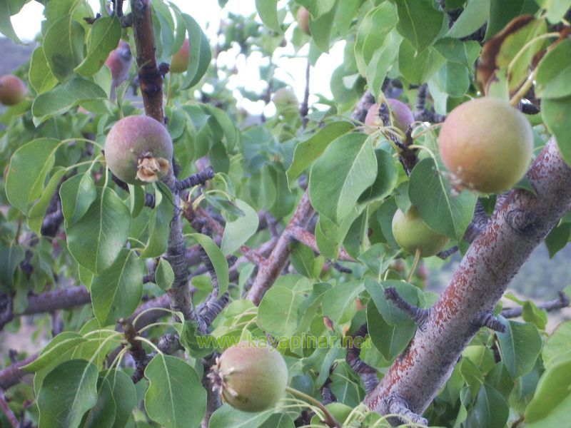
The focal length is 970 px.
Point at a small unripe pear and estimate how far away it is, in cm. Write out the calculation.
Position in the image: (486, 145)
Edges: (455, 108), (517, 180)
Span in the image = √((517 - 455)² + (180 - 108)²) = 95 px
Physical span ≈ 4.4 cm
Distance = focal length · physical span / span in the image = 970 · 4.4 / 95 = 44.9 cm
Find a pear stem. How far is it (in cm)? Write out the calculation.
Position in the image: (414, 265)
Edges: (407, 282), (419, 248)
Span in the image = √((419 - 407)² + (282 - 248)²) = 36 px
Physical span ≈ 2.3 cm
Distance = focal length · physical span / span in the image = 970 · 2.3 / 36 = 62.0 cm
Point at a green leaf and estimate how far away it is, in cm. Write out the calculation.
Position in the image: (342, 175)
Edges: (322, 214), (363, 135)
Span in the image = √((363 - 322)² + (214 - 135)²) = 89 px
Physical span ≈ 5.1 cm
Distance = focal length · physical span / span in the image = 970 · 5.1 / 89 = 55.6 cm
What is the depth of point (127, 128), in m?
0.569
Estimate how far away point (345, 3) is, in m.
0.610
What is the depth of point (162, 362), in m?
0.610
